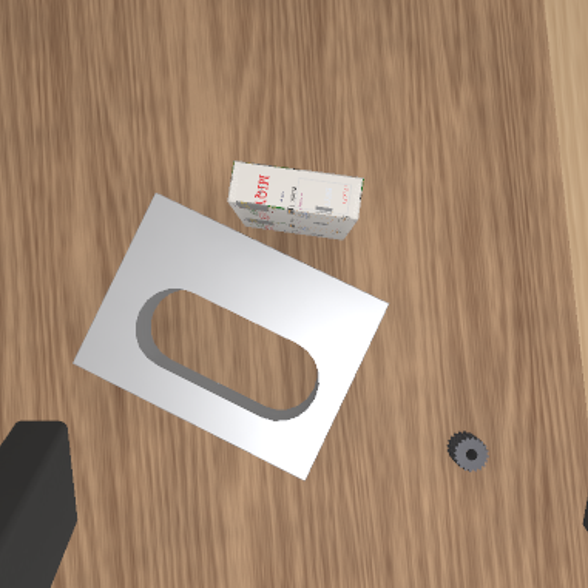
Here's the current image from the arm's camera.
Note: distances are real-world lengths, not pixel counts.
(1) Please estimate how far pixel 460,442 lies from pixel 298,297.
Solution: Roughly 5.8 inches
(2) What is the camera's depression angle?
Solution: Roughly 89°
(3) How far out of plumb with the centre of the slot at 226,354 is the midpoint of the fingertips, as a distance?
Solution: Roughly 2.1 inches
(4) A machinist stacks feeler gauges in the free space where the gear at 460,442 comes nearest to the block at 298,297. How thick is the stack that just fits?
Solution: Roughly 3.2 inches
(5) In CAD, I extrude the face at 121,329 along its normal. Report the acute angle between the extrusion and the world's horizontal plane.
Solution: Roughly 90°
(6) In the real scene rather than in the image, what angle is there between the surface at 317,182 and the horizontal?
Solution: Roughly 0°
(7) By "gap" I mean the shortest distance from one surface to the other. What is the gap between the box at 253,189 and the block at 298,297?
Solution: Roughly 0.3 inches
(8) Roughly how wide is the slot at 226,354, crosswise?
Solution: Roughly 2.1 inches
